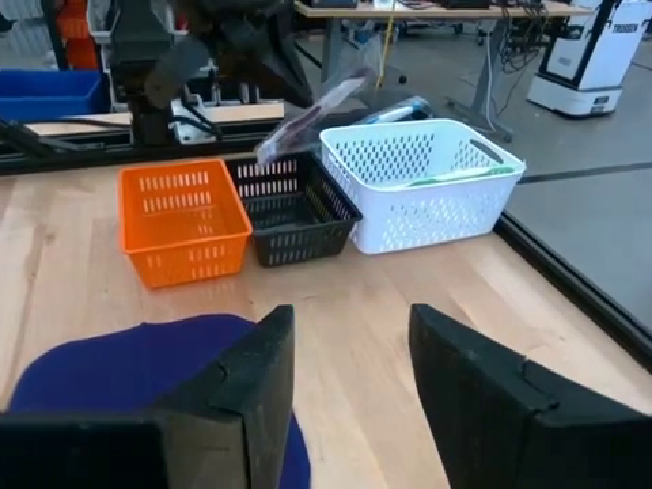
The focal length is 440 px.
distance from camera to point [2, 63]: 2.984 m
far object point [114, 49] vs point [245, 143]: Point [245, 143]
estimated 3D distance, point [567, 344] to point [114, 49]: 0.562 m
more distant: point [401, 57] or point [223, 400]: Point [401, 57]
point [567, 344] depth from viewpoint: 0.390 m
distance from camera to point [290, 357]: 0.088 m
